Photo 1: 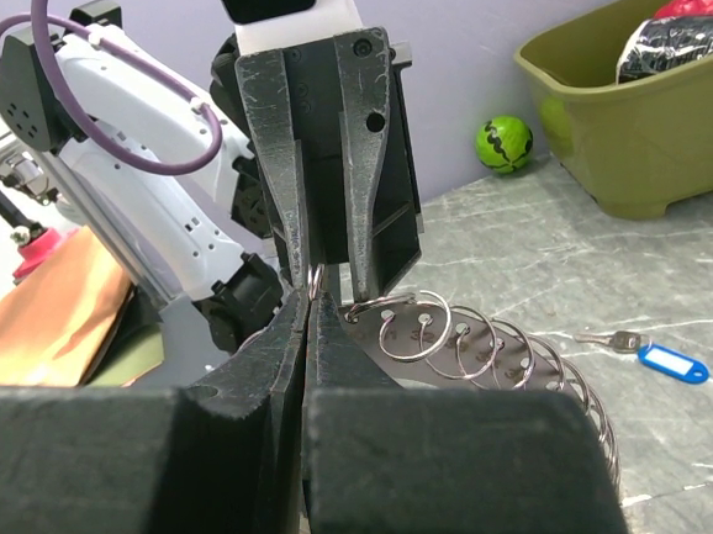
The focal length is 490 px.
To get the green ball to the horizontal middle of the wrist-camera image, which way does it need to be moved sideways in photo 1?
left
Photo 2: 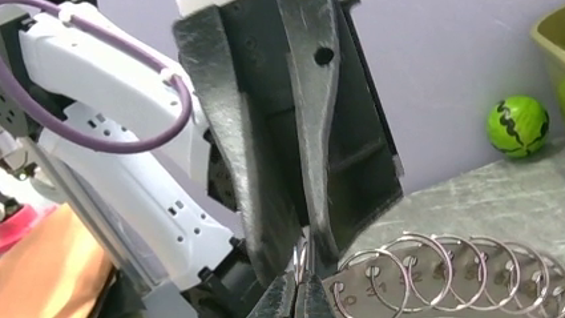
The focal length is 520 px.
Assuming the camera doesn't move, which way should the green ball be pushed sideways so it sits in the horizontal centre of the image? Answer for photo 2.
left
